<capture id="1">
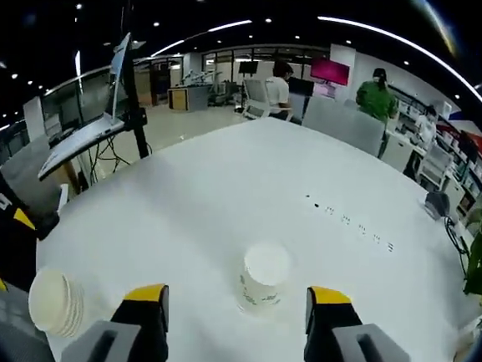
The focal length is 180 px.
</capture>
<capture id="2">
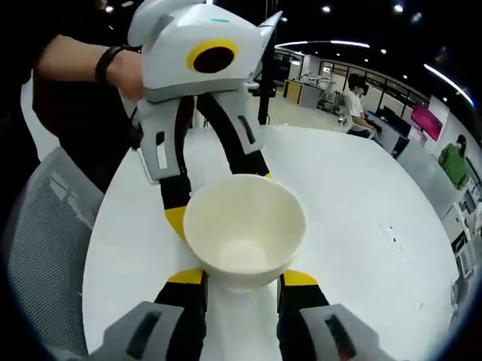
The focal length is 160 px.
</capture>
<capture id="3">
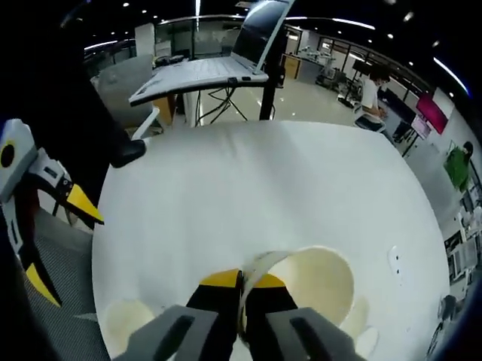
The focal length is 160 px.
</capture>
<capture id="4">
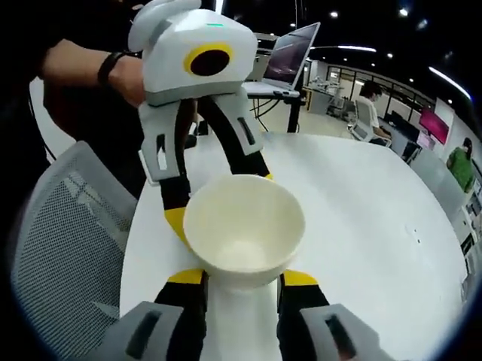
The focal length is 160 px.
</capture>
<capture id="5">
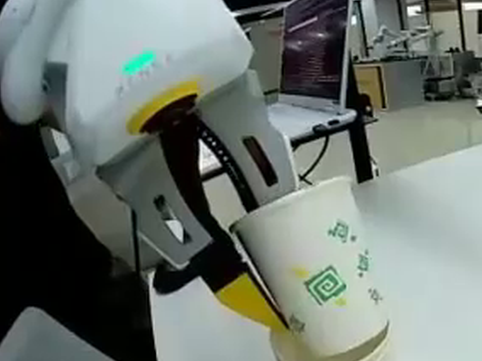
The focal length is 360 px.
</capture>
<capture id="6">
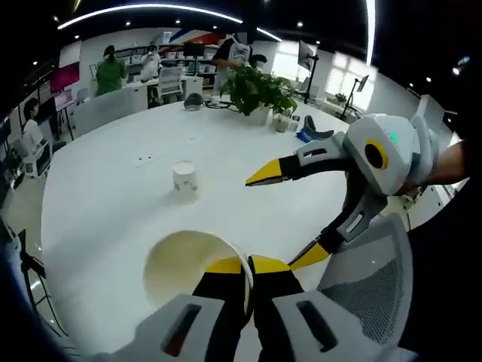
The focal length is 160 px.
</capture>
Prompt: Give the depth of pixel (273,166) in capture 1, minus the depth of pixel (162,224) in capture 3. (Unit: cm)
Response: 26.4 centimeters

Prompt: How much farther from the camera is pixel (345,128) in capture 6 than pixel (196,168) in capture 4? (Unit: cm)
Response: 93.6 centimeters

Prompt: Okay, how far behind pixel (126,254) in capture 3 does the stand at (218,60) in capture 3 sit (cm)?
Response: 15.2 centimeters

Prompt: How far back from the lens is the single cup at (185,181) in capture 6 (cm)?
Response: 33.5 centimeters

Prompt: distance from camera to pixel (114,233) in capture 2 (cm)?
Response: 19.3 centimeters

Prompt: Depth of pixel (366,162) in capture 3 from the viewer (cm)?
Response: 38.1 centimeters

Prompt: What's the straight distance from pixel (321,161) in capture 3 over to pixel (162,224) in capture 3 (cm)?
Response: 36.6 centimeters

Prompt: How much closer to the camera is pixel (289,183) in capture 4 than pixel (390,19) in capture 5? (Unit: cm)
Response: 521.0 centimeters

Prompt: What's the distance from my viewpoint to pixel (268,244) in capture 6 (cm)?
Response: 32.2 centimeters

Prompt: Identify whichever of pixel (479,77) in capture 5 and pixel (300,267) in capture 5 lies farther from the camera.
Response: pixel (479,77) in capture 5

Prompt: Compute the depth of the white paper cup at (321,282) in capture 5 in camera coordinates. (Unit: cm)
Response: 16.1 centimeters

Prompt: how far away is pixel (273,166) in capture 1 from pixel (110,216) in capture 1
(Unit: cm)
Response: 43.8 centimeters

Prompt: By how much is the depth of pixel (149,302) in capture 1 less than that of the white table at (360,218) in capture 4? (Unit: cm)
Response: 18.3 centimeters

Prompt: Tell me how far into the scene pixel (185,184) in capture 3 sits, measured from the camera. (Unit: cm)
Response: 27.6 centimeters

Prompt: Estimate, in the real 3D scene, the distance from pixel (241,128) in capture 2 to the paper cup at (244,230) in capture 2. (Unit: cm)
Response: 8.4 centimeters

